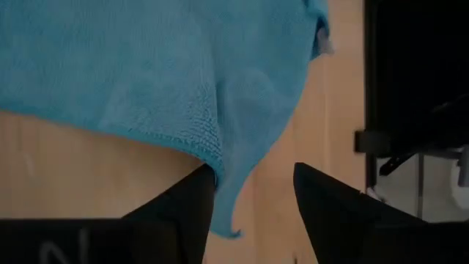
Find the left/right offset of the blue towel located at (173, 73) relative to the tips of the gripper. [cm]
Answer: Something like 4.8cm to the left.
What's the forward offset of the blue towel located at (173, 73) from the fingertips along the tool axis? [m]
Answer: It's 0.049m.
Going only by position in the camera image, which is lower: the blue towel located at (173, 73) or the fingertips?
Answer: In the camera image, the fingertips appear lower than the blue towel located at (173, 73).
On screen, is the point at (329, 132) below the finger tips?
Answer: No.
